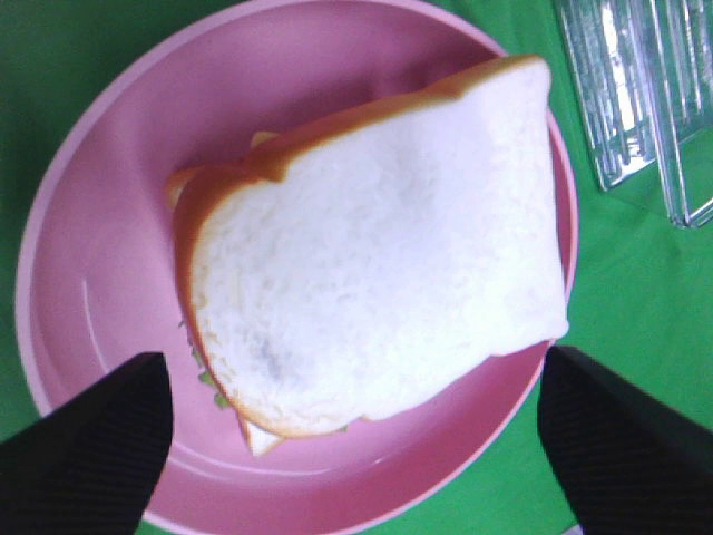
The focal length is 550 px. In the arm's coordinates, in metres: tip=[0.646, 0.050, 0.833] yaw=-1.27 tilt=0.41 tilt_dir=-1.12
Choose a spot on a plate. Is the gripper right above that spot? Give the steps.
Plate: pixel (265, 64)
Where the gripper would land: (291, 308)
Error right in the image ≈ 0.007 m (measured in the arm's xy plane; from this camera angle, the point appears left of the landing spot)
Error up in the image ≈ 0.067 m
Image right, in the arm's axes = (cos(yaw), sin(yaw)) = (cos(-1.27), sin(-1.27)) = (0.296, -0.955)
Image up, in the arm's axes = (-sin(yaw), cos(yaw)) = (0.955, 0.296)
Move = error right * image right + error up * image up = 0.007 * (0.296, -0.955) + 0.067 * (0.955, 0.296) = (0.066, 0.013) m
New position = tip + move = (0.646, 0.050) + (0.066, 0.013) = (0.712, 0.063) m
Distance to move = sqrt(0.066^2 + 0.013^2) = 0.067 m
Lined up (within 0.02 m)? 0.067 >= 0.02, so no
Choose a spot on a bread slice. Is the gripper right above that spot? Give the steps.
Bread slice: pixel (374, 253)
Where the gripper would land: (291, 308)
Error right in the image ≈ 0.026 m
Error up in the image ≈ 0.013 m
Image right, in the arm's axes = (cos(yaw), sin(yaw)) = (cos(-1.27), sin(-1.27)) = (0.296, -0.955)
Image up, in the arm's axes = (-sin(yaw), cos(yaw)) = (0.955, 0.296)
Move = error right * image right + error up * image up = 0.026 * (0.296, -0.955) + 0.013 * (0.955, 0.296) = (0.020, -0.021) m
New position = tip + move = (0.646, 0.050) + (0.020, -0.021) = (0.666, 0.029) m
Distance to move = sqrt(0.020^2 + (-0.021)^2) = 0.029 m
Lined up (within 0.02 m)? 0.029 >= 0.02, so no
